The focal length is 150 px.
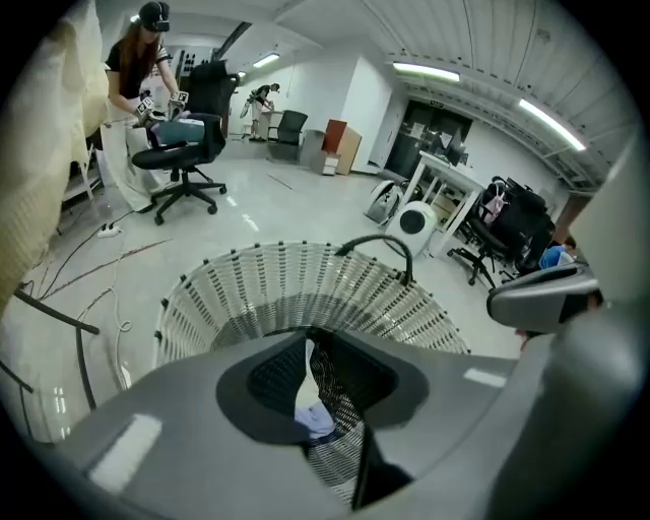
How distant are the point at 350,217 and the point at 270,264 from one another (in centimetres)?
126.8

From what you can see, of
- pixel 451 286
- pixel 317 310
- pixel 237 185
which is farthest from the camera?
pixel 237 185

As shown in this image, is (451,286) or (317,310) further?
(451,286)

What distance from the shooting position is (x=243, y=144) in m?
2.388

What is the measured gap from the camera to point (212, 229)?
2.779 ft

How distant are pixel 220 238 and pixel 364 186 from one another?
260.8 centimetres

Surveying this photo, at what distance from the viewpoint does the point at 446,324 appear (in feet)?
0.702

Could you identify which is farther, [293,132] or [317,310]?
[293,132]

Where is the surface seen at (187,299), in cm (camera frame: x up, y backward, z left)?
(-5.9, -16.8, 18.0)

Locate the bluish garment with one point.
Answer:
(317, 419)

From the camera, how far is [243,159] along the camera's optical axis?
94.70 inches

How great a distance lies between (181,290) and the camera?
157 millimetres

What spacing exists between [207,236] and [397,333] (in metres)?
1.009

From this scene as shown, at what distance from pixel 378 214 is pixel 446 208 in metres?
2.276

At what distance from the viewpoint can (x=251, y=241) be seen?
0.849 meters

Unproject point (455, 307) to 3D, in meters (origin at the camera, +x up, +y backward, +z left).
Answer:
(-0.354, -0.819, -0.937)

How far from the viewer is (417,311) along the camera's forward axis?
25.9 centimetres

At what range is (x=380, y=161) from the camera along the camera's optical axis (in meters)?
4.059
